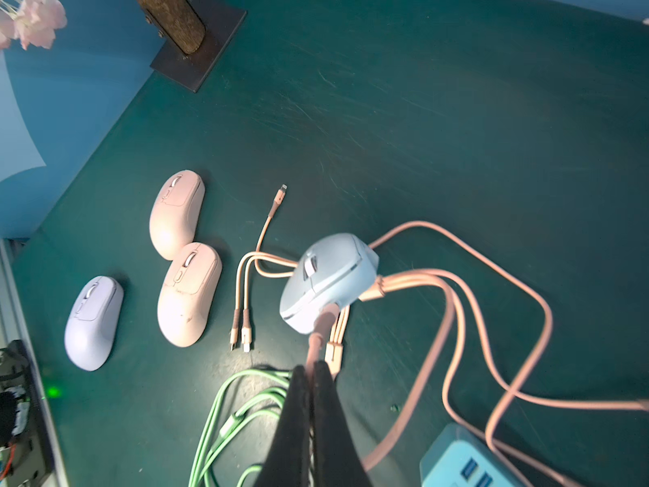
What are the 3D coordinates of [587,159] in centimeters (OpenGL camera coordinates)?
(21.9, 6.6, -24.3)

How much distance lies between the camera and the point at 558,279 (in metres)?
0.231

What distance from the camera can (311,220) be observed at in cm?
30.2

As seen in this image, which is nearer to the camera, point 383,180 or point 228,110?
point 383,180

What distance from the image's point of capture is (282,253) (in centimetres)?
30.3

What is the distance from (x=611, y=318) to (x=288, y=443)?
26.4 centimetres

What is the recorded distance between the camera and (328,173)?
308mm

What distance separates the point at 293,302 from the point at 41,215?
66.3 cm

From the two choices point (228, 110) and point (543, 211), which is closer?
point (543, 211)

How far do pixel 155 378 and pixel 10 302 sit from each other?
354 mm

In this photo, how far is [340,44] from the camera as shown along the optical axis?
1.124 feet

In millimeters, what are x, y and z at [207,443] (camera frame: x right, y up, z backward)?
(-120, -187, -276)

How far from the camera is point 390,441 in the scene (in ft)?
0.781

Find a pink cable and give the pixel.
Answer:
[316,337]

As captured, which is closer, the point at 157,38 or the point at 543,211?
the point at 543,211

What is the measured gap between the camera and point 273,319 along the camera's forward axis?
0.953 feet

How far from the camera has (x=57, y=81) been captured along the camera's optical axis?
0.400 m

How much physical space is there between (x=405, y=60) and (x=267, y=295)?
0.960ft
